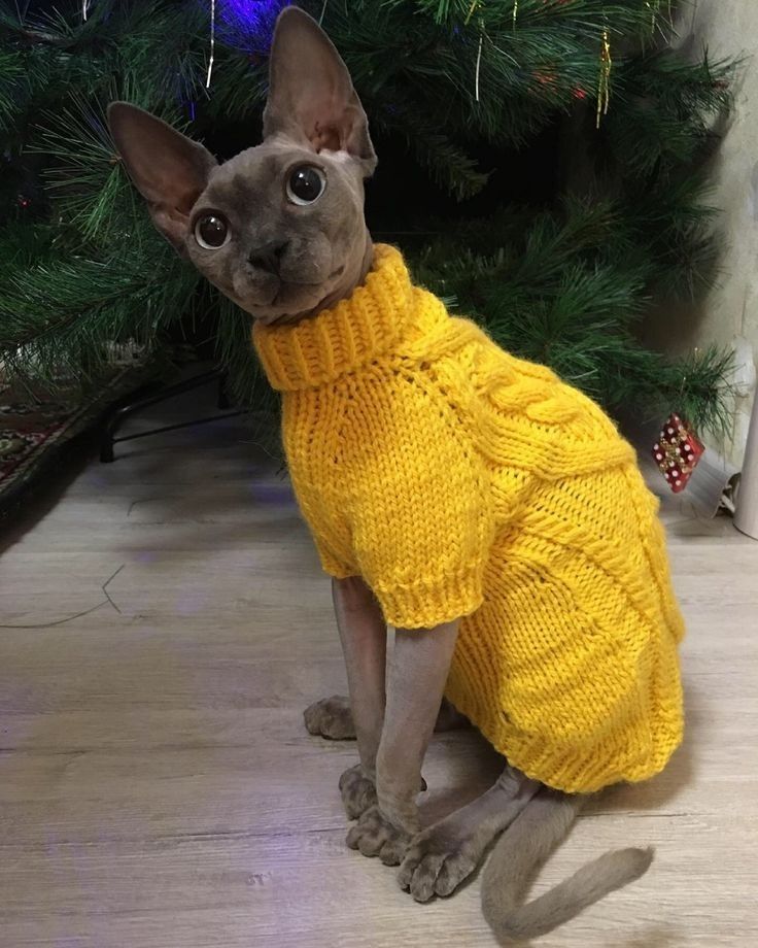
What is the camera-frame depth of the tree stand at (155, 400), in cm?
152.2
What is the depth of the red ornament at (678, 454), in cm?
115.7
